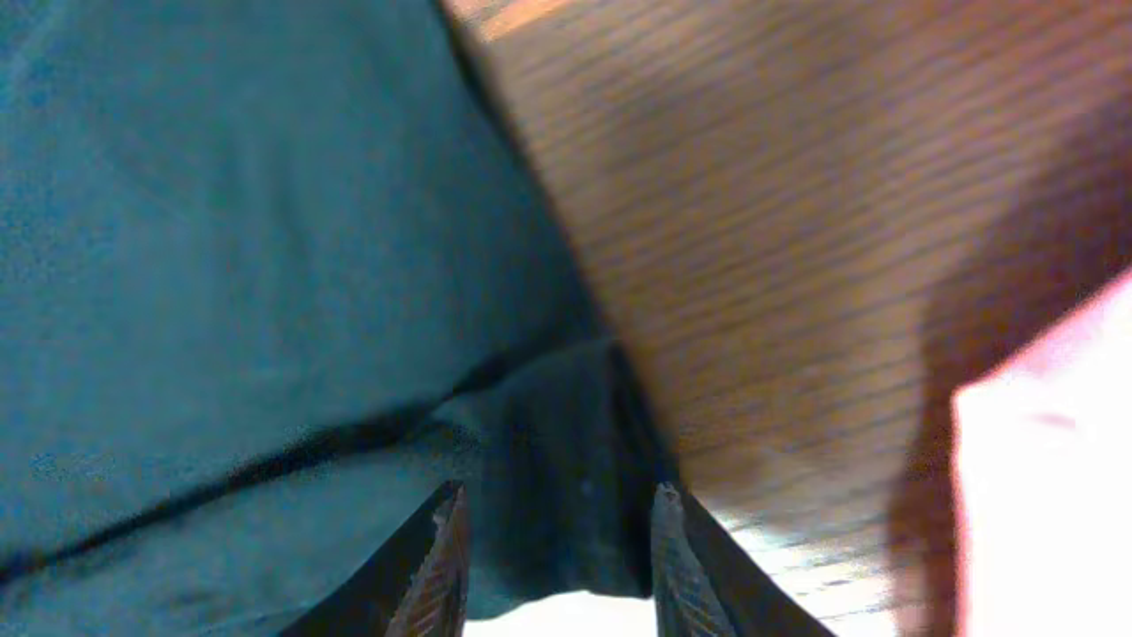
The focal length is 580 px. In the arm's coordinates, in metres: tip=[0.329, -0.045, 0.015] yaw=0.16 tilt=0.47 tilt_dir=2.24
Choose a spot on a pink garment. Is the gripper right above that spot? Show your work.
Pink garment: pixel (1044, 414)
Going straight down, the gripper lands at: (590, 480)
Offset right in the picture ≈ 0.073 m
Offset up in the picture ≈ 0.021 m
Picture right, in the arm's axes = (cos(yaw), sin(yaw)) = (cos(0.16), sin(0.16)) = (0.987, 0.159)
Picture up, in the arm's axes = (-sin(yaw), cos(yaw)) = (-0.159, 0.987)
Move = offset right · picture right + offset up · picture up = 0.073 · (0.987, 0.159) + 0.021 · (-0.159, 0.987) = (0.069, 0.032) m
Target = tip + move = (0.329, -0.045) + (0.069, 0.032) = (0.398, -0.013) m
Length of the move = √(0.069² + 0.032²) = 0.076 m
Lined up (within 0.02 m)? 0.076 ≥ 0.02, so no
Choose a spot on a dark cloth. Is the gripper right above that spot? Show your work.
Dark cloth: pixel (289, 273)
Going straight down, the gripper lands at: (590, 480)
Offset right in the picture ≈ -0.074 m
Offset up in the picture ≈ 0.044 m
Picture right, in the arm's axes = (cos(yaw), sin(yaw)) = (cos(0.16), sin(0.16)) = (0.987, 0.159)
Picture up, in the arm's axes = (-sin(yaw), cos(yaw)) = (-0.159, 0.987)
Move = offset right · picture right + offset up · picture up = -0.074 · (0.987, 0.159) + 0.044 · (-0.159, 0.987) = (-0.080, 0.032) m
Target = tip + move = (0.329, -0.045) + (-0.080, 0.032) = (0.249, -0.013) m
Length of the move = √((-0.080)² + 0.032²) = 0.086 m
Lined up (within 0.02 m)? 0.086 ≥ 0.02, so no
